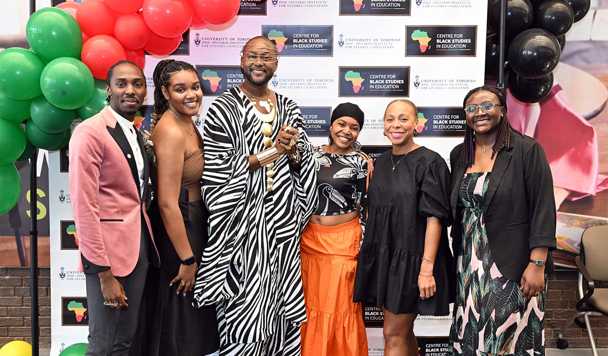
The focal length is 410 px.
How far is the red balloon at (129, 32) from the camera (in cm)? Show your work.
Endpoints: (113, 32), (150, 32)
True span ≈ 24.7 cm
Span in pixels = 150 - 113 = 37 px
Depth = focal length * true span / span in pixels = 410 * 24.7 / 37 = 273.7 cm
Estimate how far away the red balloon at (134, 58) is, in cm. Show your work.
Endpoints: (141, 48), (141, 69)
True span ≈ 14.6 cm
Span in pixels = 69 - 48 = 21 px
Depth = focal length * true span / span in pixels = 410 * 14.6 / 21 = 285.0 cm
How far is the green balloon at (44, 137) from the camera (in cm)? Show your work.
Endpoints: (25, 126), (64, 139)
True span ≈ 28.1 cm
Span in pixels = sqrt((64 - 25)^2 + (139 - 126)^2) = 41 px
Depth = focal length * true span / span in pixels = 410 * 28.1 / 41 = 281.0 cm
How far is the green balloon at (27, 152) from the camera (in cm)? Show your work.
Endpoints: (29, 141), (19, 161)
True span ≈ 15.5 cm
Span in pixels = sqrt((29 - 19)^2 + (161 - 141)^2) = 22 px
Depth = focal length * true span / span in pixels = 410 * 15.5 / 22 = 288.9 cm
